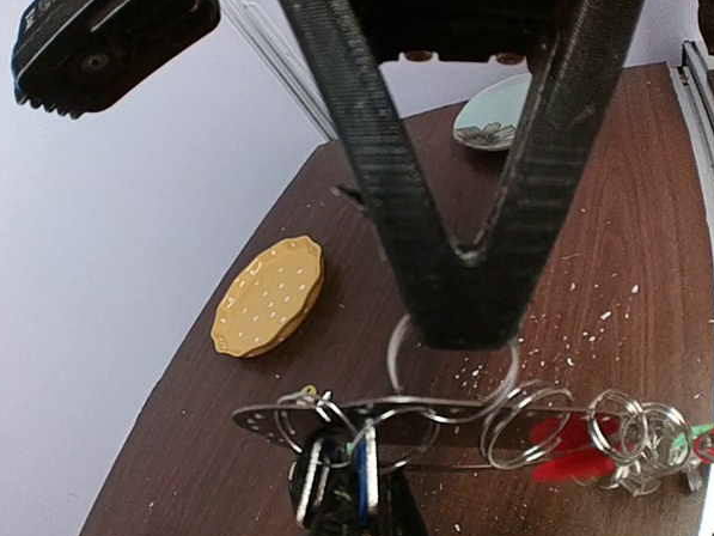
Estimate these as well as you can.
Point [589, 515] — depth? About 18.3cm.
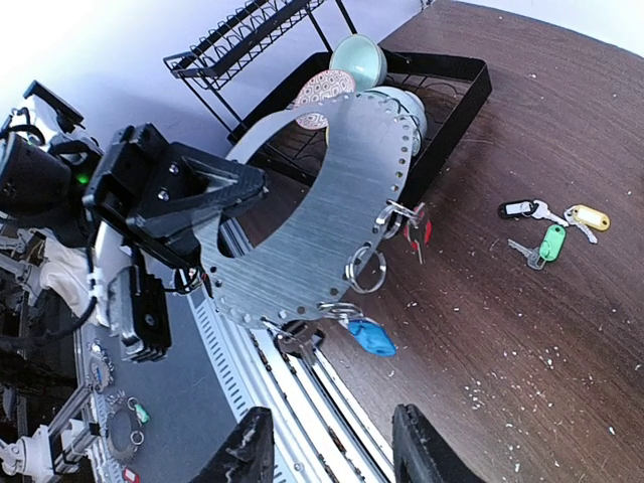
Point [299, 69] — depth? About 65.8cm.
